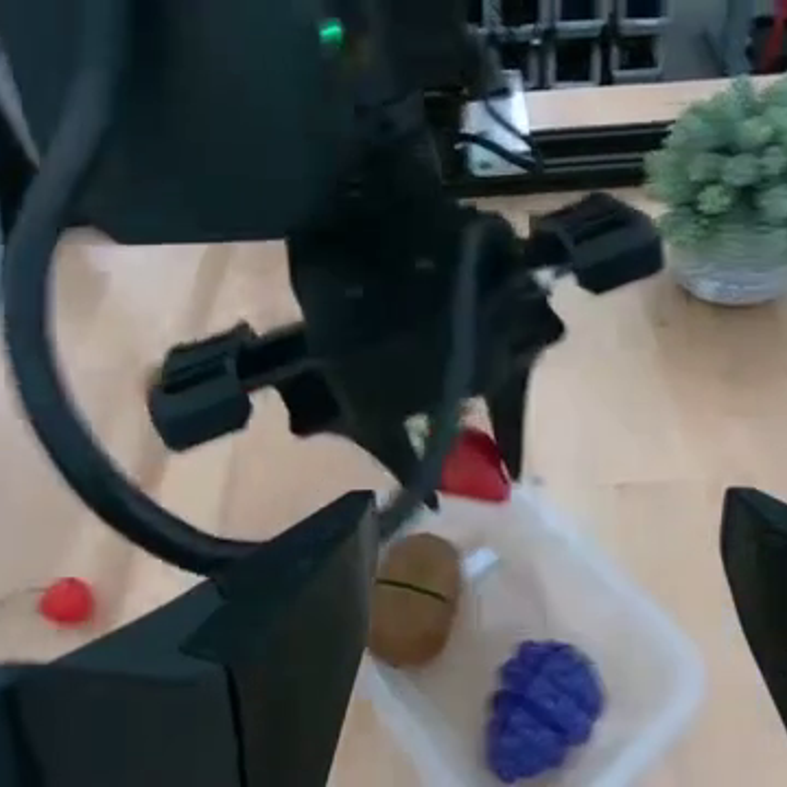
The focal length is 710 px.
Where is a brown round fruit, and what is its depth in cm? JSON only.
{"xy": [416, 597], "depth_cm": 33.6}
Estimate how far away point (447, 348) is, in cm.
19.0
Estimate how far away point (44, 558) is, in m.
0.413
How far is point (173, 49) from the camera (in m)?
0.114
